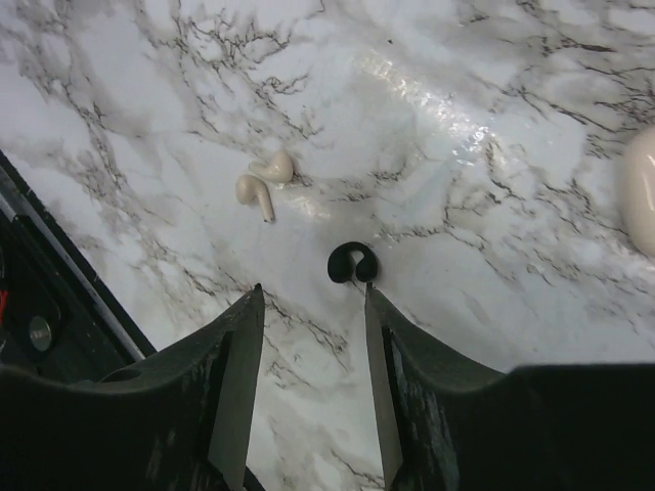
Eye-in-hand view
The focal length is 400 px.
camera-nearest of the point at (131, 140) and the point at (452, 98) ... the point at (452, 98)
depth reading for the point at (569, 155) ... 17.6 centimetres
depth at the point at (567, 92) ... 17.5 centimetres
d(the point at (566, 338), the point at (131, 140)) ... 29.8 centimetres
